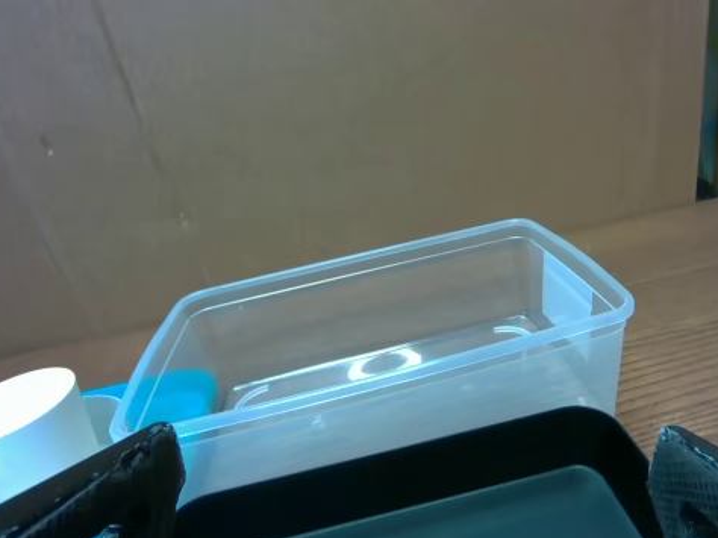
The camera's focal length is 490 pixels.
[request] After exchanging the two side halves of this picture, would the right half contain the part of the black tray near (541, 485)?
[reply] no
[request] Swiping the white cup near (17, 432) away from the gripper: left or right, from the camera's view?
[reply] left
